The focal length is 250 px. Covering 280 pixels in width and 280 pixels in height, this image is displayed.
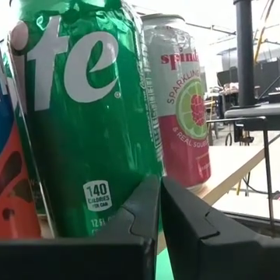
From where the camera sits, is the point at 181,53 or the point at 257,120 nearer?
the point at 181,53

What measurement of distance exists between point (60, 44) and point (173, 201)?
7.2 cm

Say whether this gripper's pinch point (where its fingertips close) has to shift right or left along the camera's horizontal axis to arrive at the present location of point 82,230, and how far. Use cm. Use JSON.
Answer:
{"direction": "left", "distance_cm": 3.3}

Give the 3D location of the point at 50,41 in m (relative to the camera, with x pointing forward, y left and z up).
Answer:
(0.097, 0.035, 0.038)

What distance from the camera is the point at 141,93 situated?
111 millimetres

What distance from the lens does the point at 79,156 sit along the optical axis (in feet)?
0.34

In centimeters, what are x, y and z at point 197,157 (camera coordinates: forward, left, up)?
(17.2, -3.9, -1.2)

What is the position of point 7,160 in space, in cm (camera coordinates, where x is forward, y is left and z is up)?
(8.1, 4.3, -0.7)

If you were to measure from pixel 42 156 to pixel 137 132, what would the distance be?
0.04 meters

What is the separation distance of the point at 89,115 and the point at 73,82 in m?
0.01

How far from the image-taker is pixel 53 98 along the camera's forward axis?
0.328 ft

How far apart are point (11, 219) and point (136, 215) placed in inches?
1.69

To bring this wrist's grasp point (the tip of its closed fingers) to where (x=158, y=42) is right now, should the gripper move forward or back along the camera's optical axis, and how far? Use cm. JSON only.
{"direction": "forward", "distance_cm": 4.6}

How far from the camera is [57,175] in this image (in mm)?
105

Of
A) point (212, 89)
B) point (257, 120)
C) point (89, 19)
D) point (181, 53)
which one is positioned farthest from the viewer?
point (212, 89)

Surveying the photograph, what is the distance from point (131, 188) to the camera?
0.349ft

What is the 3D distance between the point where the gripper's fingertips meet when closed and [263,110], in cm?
68.6

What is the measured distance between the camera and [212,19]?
452.3cm

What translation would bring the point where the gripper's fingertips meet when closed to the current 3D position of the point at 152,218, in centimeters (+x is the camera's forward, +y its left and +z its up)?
(-4.2, 0.5, -0.1)

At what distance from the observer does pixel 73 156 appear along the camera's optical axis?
0.10 m

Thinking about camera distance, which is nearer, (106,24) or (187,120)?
(106,24)

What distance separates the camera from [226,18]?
4540 millimetres

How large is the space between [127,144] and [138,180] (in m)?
0.02

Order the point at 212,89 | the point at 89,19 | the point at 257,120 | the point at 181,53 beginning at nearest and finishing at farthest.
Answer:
the point at 89,19, the point at 181,53, the point at 257,120, the point at 212,89

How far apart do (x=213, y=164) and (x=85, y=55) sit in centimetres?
18.2

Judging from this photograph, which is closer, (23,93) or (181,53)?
(23,93)

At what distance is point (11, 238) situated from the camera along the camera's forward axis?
0.262 feet
